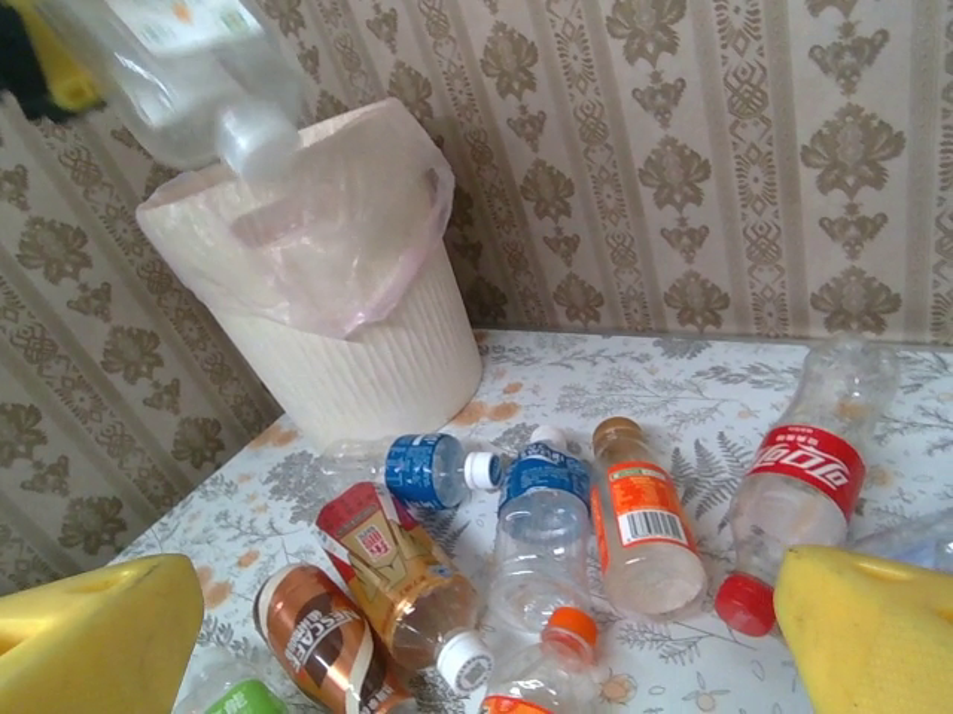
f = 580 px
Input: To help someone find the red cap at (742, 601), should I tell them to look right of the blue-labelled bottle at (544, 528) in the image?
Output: yes
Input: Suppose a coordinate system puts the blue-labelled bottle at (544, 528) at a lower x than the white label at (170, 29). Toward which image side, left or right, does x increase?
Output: left
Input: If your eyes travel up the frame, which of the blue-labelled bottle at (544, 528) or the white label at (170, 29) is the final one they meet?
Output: the white label
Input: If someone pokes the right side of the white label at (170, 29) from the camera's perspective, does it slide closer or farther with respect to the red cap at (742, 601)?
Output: farther
